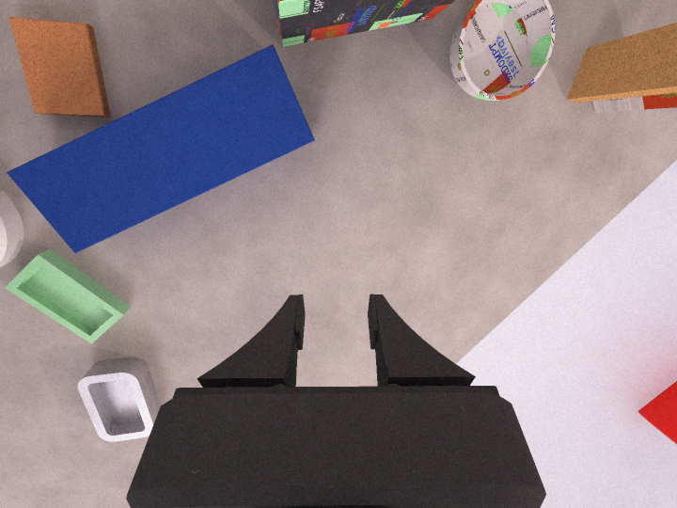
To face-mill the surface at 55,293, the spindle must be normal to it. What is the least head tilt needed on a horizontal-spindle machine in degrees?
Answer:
90 deg
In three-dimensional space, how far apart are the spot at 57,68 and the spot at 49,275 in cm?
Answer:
16.4 centimeters
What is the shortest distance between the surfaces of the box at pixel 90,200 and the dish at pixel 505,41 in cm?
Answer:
12.3 centimeters
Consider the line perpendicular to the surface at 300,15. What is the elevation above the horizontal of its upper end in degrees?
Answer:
0 deg
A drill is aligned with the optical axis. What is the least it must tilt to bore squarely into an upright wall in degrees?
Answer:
68 deg
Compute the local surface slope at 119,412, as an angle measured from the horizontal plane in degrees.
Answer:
0 deg
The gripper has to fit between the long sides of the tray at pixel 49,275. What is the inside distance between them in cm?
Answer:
3.1 centimeters
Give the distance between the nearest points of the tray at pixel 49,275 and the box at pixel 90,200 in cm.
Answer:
4.3 centimeters
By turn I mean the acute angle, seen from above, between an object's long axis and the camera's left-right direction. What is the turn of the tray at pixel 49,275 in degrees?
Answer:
50 deg
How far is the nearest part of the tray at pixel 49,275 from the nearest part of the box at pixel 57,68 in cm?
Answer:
10.8 centimeters
